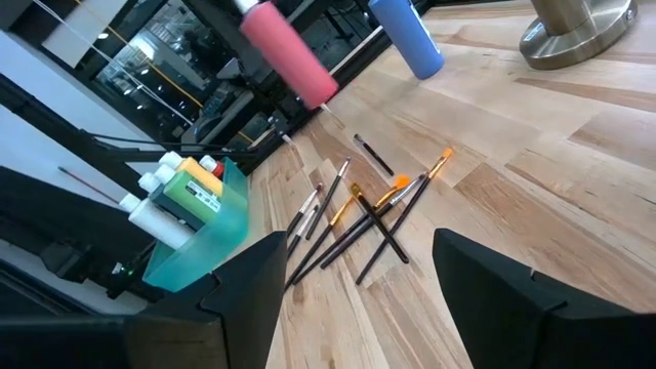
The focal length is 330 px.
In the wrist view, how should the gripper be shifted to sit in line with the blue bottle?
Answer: Right 8.9 cm, up 8.6 cm
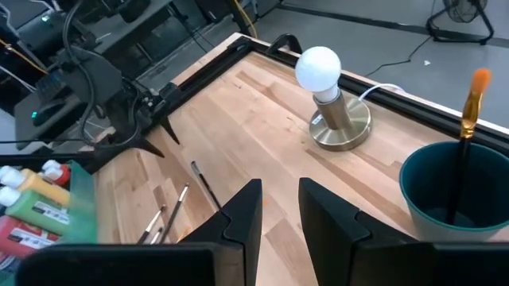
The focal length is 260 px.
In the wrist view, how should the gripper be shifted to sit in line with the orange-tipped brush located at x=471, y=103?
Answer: Right 15.6 cm, up 1.4 cm
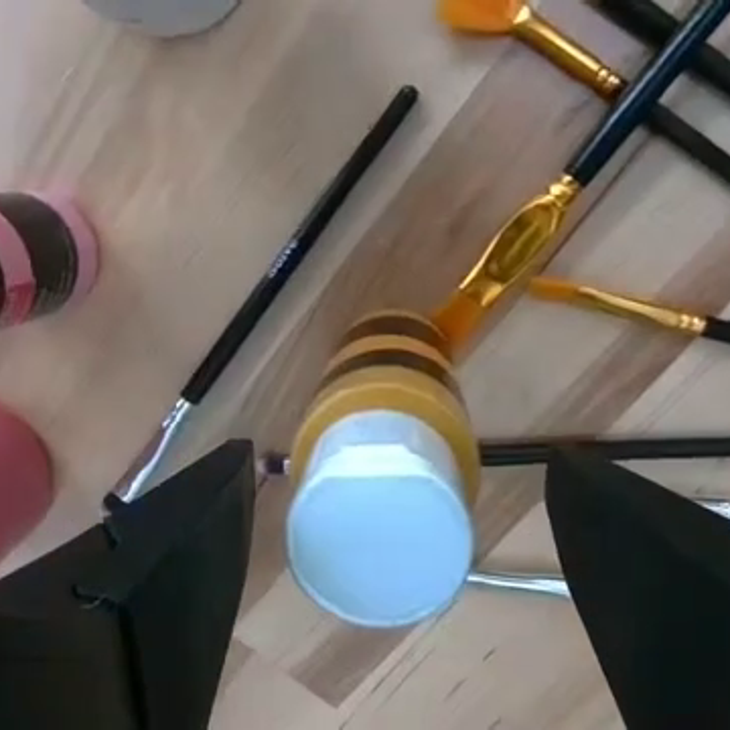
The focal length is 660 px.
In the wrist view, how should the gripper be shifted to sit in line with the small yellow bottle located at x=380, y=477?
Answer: Left 0.5 cm, up 1.1 cm
